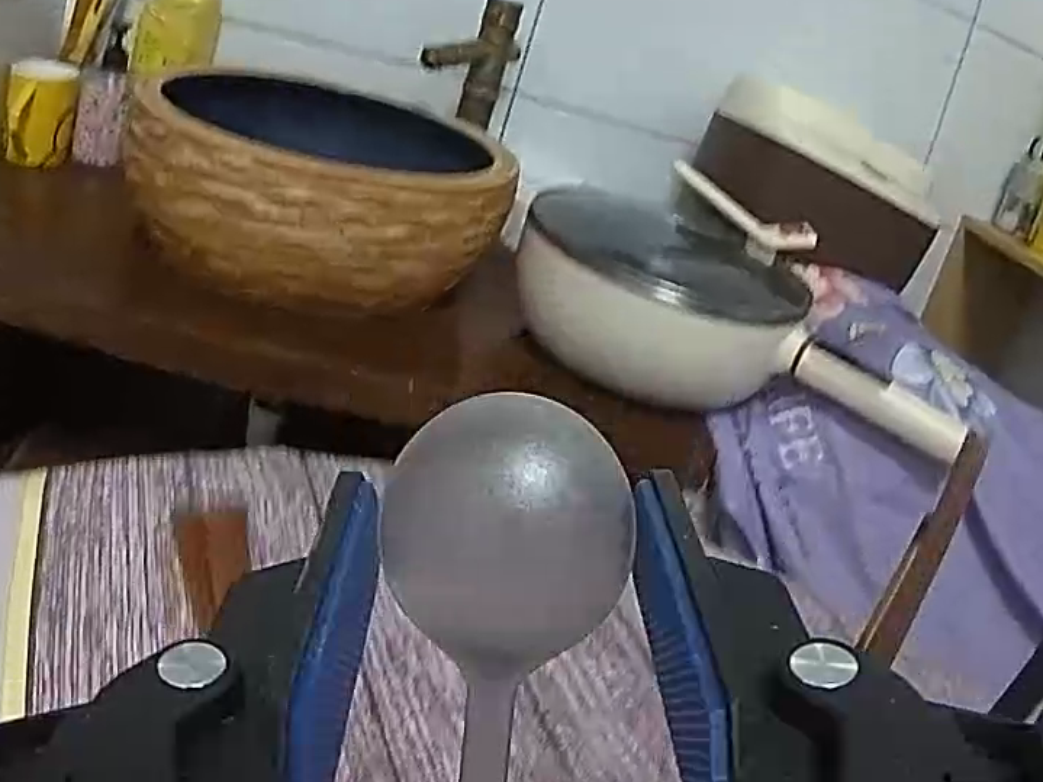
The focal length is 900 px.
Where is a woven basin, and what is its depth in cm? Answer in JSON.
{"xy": [321, 200], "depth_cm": 68.8}
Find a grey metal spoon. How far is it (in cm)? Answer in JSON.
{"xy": [509, 534], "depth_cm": 12.0}
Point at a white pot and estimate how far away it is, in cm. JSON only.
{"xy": [654, 309], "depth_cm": 72.3}
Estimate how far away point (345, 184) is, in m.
0.688
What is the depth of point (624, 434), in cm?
74.0
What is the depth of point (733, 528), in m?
0.739
